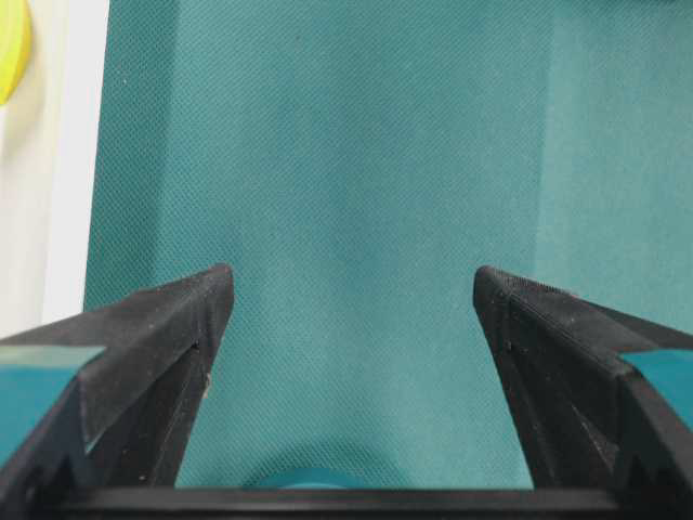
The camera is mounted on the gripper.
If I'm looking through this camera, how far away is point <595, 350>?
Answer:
It's about 101 mm away.
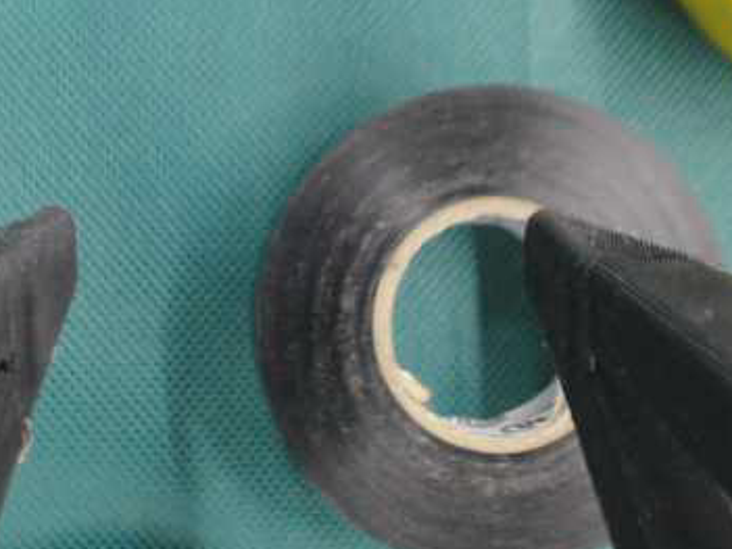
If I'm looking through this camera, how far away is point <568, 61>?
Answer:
It's about 214 mm away.
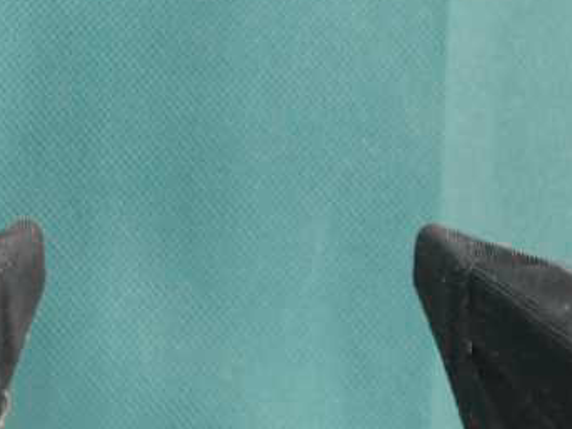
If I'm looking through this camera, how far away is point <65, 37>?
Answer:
It's about 225 mm away.
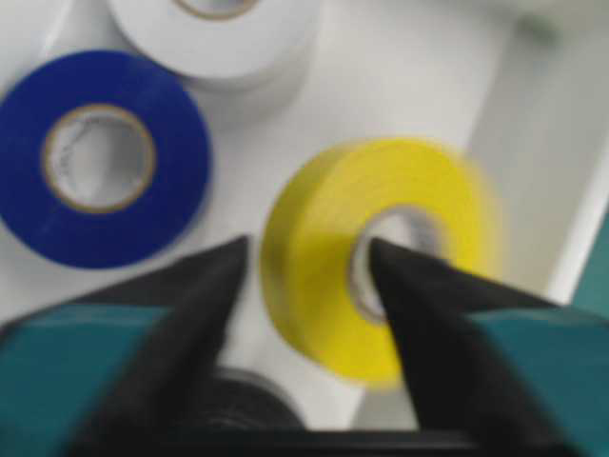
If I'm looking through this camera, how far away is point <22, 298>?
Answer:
It's about 213 mm away.
